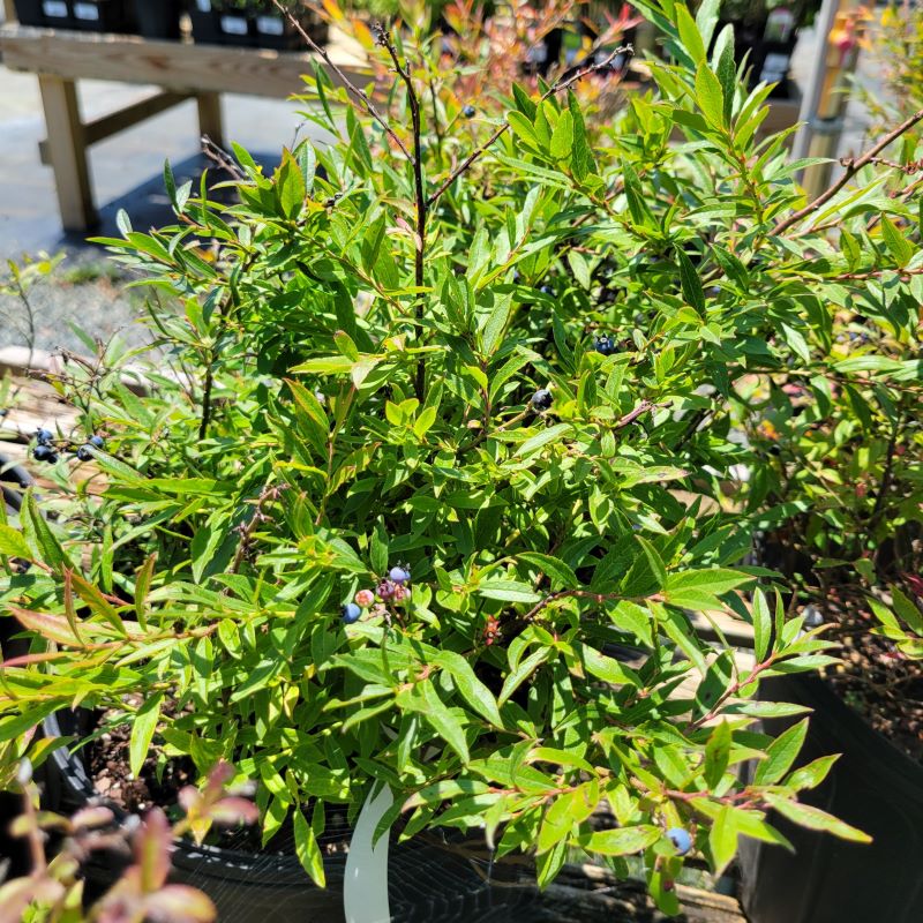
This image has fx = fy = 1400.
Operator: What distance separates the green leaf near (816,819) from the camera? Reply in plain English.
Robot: Roughly 55.5 centimeters from the viewpoint.
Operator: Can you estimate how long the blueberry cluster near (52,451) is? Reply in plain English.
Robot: I'd put the blueberry cluster near (52,451) at 3.8 centimeters.
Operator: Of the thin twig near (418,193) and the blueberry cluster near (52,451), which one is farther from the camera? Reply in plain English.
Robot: Looks like the blueberry cluster.
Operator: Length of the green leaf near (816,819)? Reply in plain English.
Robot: Looks like 4.5 centimeters.
